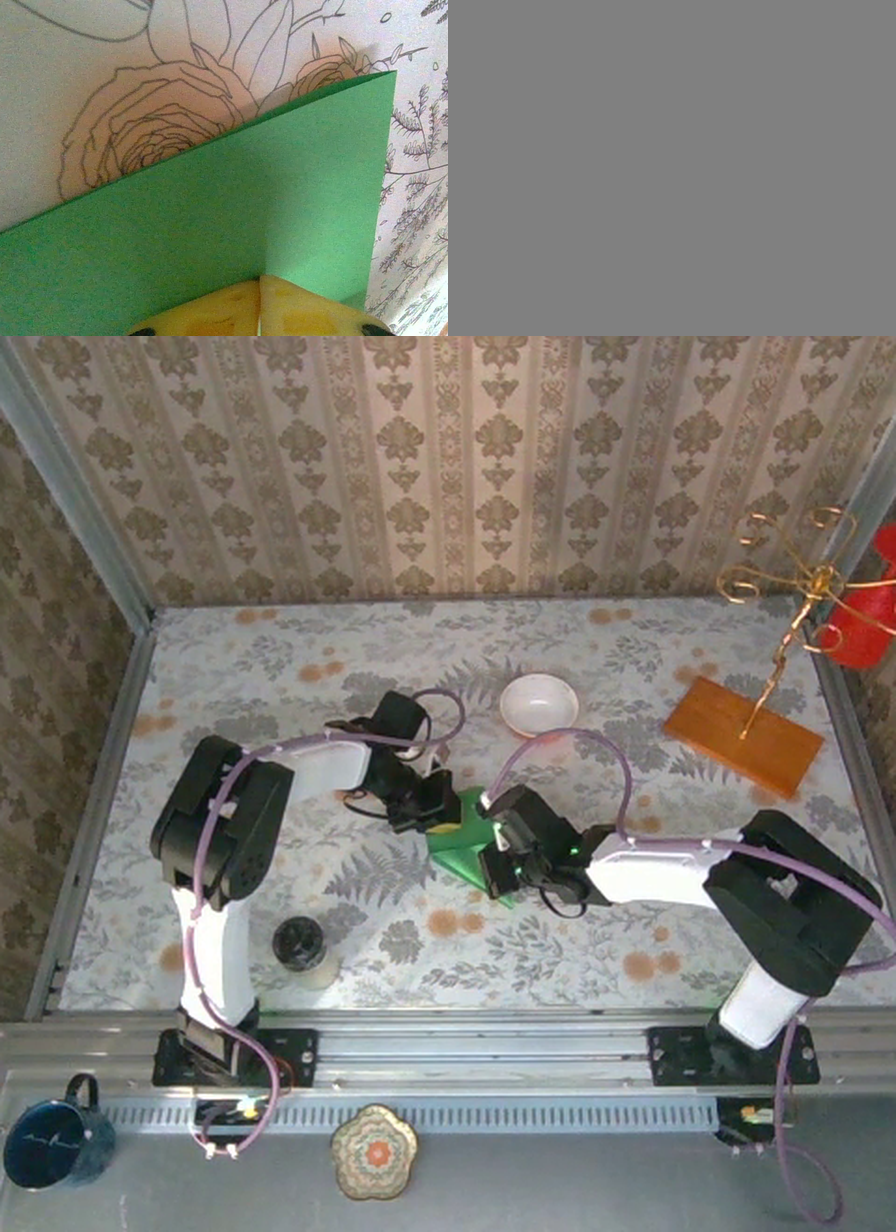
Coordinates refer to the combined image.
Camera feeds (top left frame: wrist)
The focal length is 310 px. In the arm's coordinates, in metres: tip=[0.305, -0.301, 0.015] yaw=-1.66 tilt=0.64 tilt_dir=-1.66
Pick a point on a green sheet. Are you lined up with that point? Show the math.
Green sheet: pixel (233, 210)
Going straight down, the gripper lands at: (257, 292)
Gap right in the image ≈ -0.009 m
Gap up in the image ≈ 0.034 m
Image right, in the arm's axes = (cos(yaw), sin(yaw)) = (cos(-1.66), sin(-1.66)) = (-0.089, -0.996)
Image up, in the arm's axes = (-sin(yaw), cos(yaw)) = (0.996, -0.089)
Move = gap right × image right + gap up × image up = -0.009 × (-0.089, -0.996) + 0.034 × (0.996, -0.089) = (0.035, 0.006) m
Target = tip + move = (0.305, -0.301) + (0.035, 0.006) = (0.340, -0.295) m
Distance to move = √(0.035² + 0.006²) = 0.036 m
Lined up (within 0.02 m)? 0.036 ≥ 0.02, so no
